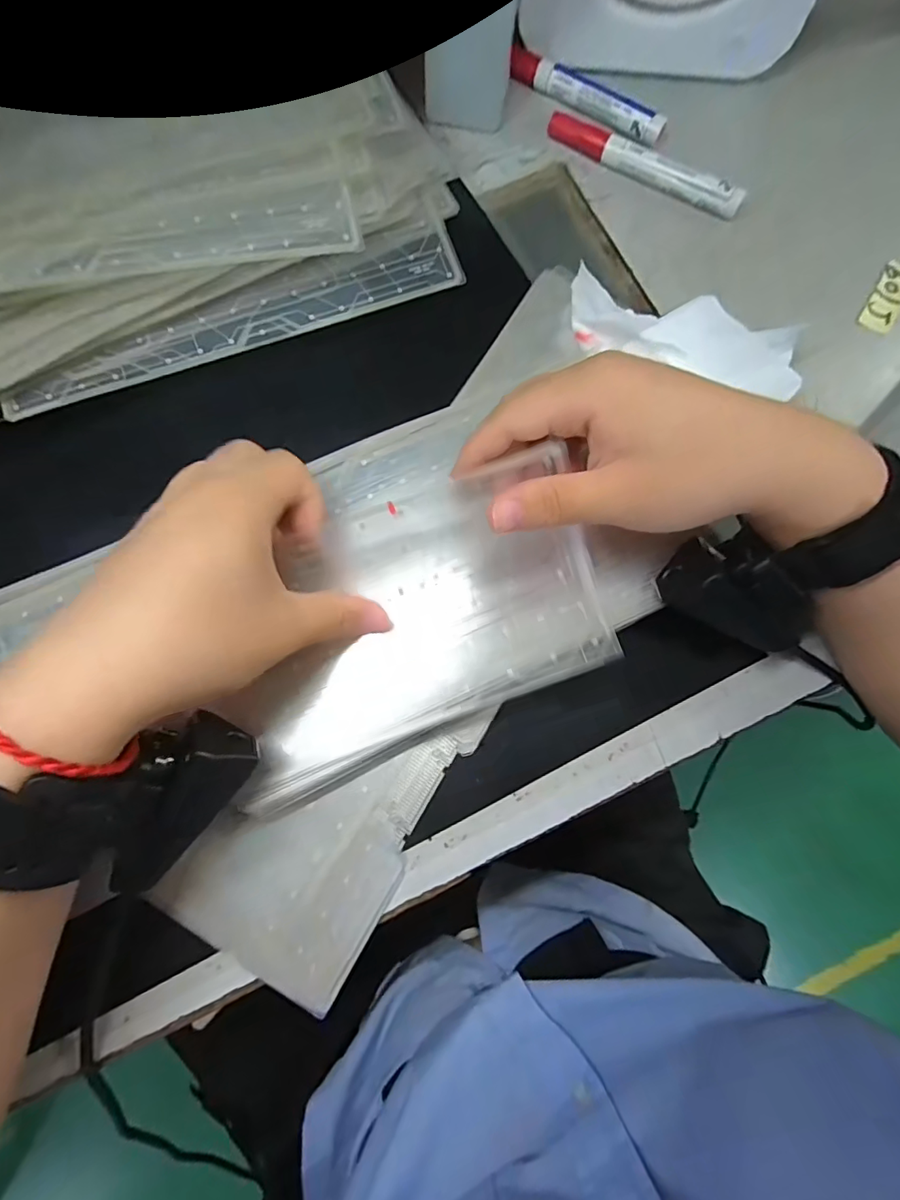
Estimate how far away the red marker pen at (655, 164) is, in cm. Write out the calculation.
Opposite edges: (548, 123), (740, 207)
Real size across the line of sight ~ 14.0 cm
Size in pixels = sqrt((740 - 548)**2 + (207 - 123)**2) = 210 px
Focal length ~ 500 px
Depth = focal length * real size / size in pixels = 500 * 14.0 / 210 = 33.3 cm
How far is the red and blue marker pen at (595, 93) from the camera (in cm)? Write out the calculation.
Opposite edges: (510, 59), (662, 134)
Real size across the line of sight ~ 11.7 cm
Size in pixels = sqrt((662 - 510)**2 + (134 - 59)**2) = 169 px
Depth = focal length * real size / size in pixels = 500 * 11.7 / 169 = 34.6 cm
